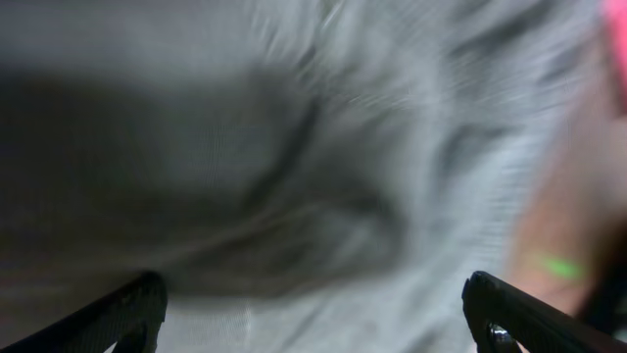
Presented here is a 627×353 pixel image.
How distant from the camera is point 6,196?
121mm

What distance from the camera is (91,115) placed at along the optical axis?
12.8 cm

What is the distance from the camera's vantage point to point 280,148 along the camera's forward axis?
0.528 feet

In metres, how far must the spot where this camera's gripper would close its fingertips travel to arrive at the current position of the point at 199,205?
0.079

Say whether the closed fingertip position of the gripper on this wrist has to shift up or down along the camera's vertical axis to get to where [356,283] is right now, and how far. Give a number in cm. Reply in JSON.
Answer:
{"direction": "down", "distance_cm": 2.9}

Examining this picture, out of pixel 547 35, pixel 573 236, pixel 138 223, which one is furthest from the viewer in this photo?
pixel 573 236

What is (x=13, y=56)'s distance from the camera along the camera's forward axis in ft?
0.384

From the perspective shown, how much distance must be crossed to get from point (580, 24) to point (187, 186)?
30.5 centimetres

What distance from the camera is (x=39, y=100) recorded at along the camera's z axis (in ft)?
0.398

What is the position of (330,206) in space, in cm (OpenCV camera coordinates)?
(0.8, 1.6, 17.5)

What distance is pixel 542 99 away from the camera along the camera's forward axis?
23.5cm

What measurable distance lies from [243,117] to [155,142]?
41 mm

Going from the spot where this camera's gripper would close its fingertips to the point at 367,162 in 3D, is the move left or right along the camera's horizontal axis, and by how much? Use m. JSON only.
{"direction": "right", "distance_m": 0.030}

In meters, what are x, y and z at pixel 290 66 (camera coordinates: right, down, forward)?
(-0.013, -0.055, 0.158)

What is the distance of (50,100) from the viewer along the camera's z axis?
123 millimetres

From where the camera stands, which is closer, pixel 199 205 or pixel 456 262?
pixel 199 205

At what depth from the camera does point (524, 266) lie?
0.815 ft

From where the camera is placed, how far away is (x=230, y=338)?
0.531 ft

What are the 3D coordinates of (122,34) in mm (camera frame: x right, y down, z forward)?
(-79, -59, 129)

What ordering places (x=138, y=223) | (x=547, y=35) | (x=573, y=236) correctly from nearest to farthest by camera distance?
(x=138, y=223), (x=547, y=35), (x=573, y=236)

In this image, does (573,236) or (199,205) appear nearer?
(199,205)

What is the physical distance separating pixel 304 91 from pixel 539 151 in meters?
0.195

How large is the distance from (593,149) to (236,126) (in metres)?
0.297

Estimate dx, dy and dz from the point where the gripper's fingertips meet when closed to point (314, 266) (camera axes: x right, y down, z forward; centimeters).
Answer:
(0.0, 1.5, 8.1)

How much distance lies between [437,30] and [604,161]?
21.4 cm

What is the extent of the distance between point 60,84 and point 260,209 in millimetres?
96

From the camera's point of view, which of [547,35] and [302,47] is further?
[547,35]
